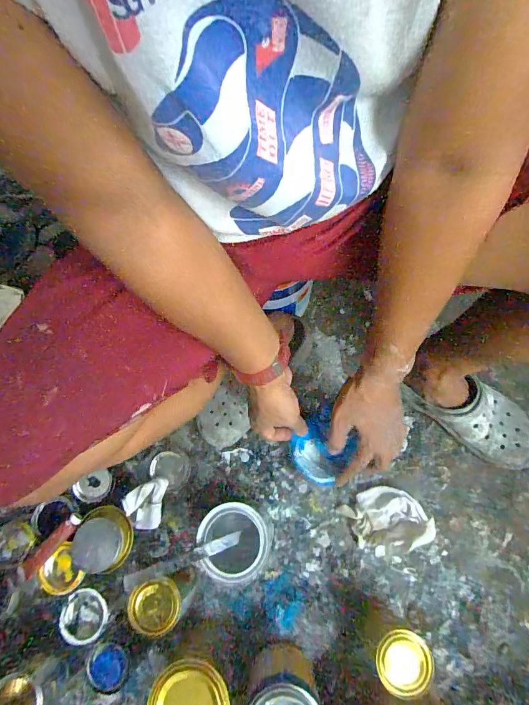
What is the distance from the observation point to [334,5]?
19.1cm

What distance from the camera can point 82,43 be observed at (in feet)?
0.61

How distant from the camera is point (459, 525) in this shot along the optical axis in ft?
2.10

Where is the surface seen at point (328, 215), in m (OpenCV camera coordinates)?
(0.058, -0.123, 0.329)

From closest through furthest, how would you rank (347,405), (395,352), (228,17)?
(228,17), (395,352), (347,405)

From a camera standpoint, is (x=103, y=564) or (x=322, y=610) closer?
(x=103, y=564)

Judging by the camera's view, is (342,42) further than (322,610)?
No

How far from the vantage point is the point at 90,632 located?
0.56m

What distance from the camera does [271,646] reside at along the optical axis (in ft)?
1.92

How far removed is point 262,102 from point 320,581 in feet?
2.22

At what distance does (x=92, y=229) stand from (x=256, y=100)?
0.483ft

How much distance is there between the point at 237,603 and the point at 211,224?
0.61 metres

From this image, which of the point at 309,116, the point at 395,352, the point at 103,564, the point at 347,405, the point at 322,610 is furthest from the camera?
the point at 322,610

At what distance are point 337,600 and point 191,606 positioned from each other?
24.3 cm

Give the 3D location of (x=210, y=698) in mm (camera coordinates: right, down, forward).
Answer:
(-70, 446, 472)

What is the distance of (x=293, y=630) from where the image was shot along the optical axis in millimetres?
594

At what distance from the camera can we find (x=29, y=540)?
1.933 feet

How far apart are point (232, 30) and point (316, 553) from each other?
2.249ft

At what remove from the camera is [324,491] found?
0.66 m

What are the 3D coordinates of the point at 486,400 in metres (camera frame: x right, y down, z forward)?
(0.391, 0.085, 0.643)

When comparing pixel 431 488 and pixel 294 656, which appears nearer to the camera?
pixel 294 656

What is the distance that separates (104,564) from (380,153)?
641 mm

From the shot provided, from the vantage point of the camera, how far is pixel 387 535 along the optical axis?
61.0 centimetres
